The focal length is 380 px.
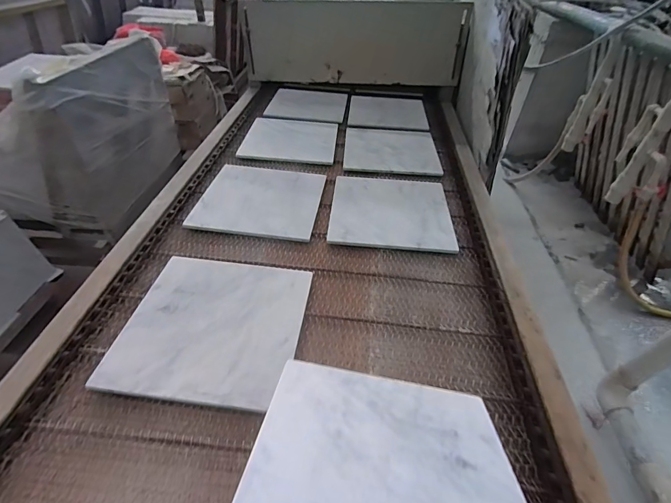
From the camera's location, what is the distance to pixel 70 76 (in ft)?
4.313

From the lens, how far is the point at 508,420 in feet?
1.876

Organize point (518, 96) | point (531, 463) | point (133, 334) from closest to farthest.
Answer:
point (531, 463)
point (133, 334)
point (518, 96)

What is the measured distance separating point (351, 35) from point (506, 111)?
78.9 cm

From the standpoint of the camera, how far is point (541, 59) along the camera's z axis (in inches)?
89.38

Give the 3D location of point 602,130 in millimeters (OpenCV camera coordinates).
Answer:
(1422, -648, 2005)

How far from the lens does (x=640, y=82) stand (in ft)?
5.493

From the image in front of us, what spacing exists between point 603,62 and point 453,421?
212.9cm

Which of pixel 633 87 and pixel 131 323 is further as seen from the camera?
pixel 633 87

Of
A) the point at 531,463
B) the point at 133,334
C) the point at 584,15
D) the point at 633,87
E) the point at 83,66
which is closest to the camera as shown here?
the point at 531,463

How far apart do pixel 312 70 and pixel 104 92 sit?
853 millimetres

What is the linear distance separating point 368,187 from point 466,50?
850 mm

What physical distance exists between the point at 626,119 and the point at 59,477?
2.402m

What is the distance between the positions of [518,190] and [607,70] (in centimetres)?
81.9

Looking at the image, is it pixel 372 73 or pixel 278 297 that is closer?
pixel 278 297

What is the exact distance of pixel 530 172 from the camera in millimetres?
2428

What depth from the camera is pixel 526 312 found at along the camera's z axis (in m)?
0.729

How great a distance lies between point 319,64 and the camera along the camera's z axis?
1542 mm

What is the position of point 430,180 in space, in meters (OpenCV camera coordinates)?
(0.276, -0.208, 1.096)

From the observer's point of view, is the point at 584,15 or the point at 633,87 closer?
the point at 633,87

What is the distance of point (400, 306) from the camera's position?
0.735 metres

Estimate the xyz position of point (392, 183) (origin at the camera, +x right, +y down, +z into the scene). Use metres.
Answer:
(0.161, -0.193, 1.062)

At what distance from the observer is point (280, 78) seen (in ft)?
5.193
